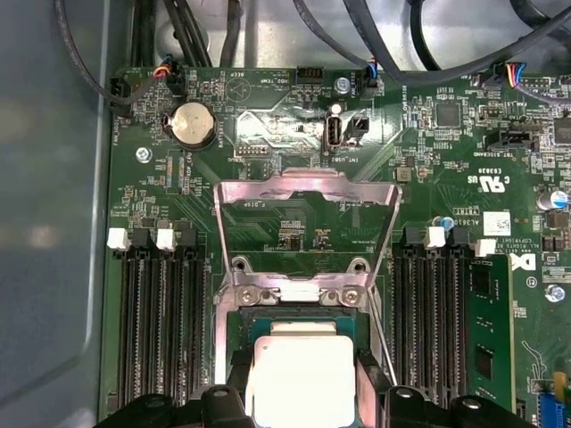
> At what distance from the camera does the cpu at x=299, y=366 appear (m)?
0.15 m
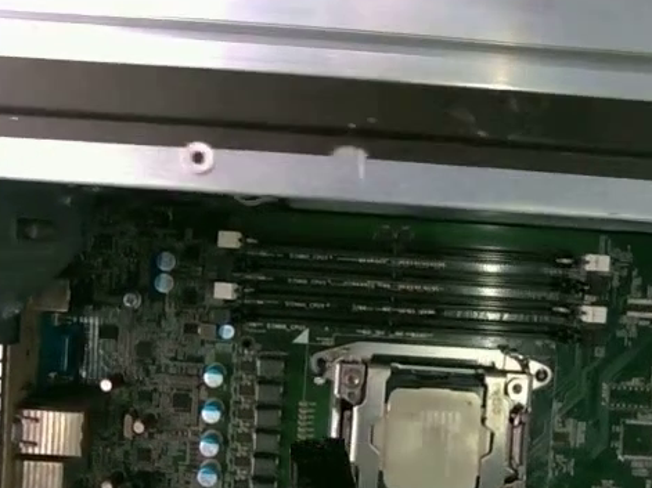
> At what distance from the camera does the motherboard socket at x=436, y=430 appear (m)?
0.23 m
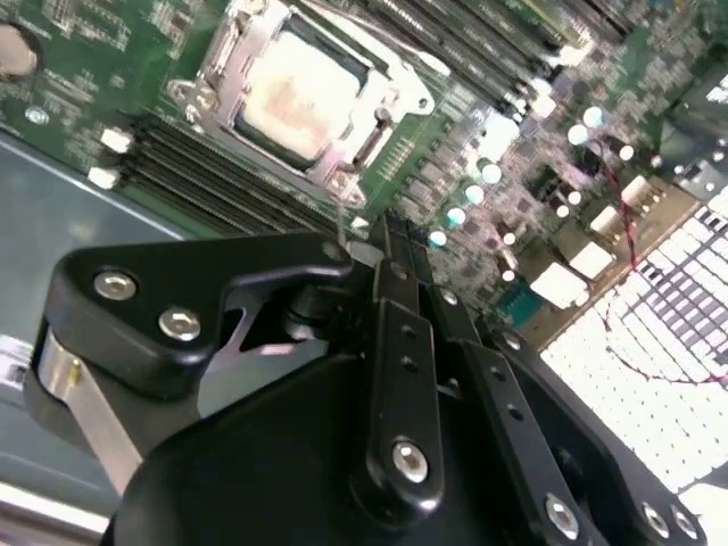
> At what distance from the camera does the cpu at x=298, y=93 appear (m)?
0.19 m
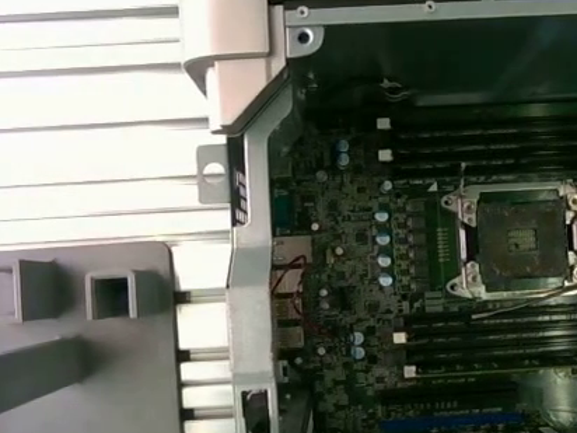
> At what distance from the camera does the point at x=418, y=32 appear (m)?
0.23 m
